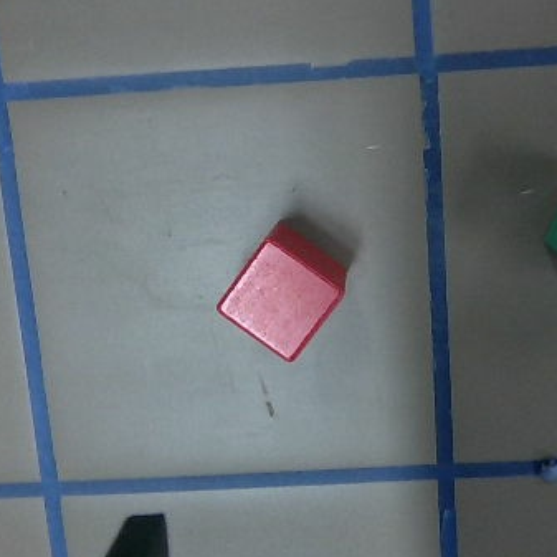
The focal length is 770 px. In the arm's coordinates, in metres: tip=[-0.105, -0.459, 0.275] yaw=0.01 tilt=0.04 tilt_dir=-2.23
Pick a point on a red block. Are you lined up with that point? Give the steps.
Red block: pixel (290, 285)
Spot straight below the gripper: (375, 278)
Gap right in the picture ≈ -0.044 m
Gap up in the picture ≈ 0.007 m
Picture right, in the arm's axes = (cos(yaw), sin(yaw)) = (cos(0.01), sin(0.01)) = (1.000, 0.010)
Picture up, in the arm's axes = (-sin(yaw), cos(yaw)) = (-0.010, 1.000)
Move = gap right · picture right + gap up · picture up = -0.044 · (1.000, 0.010) + 0.007 · (-0.010, 1.000) = (-0.044, 0.007) m
Goal = tip + move = (-0.105, -0.459) + (-0.044, 0.007) = (-0.149, -0.452) m
Distance to move = √((-0.044)² + 0.007²) = 0.045 m
Lined up (within 0.02 m)? 0.045 ≥ 0.02, so no
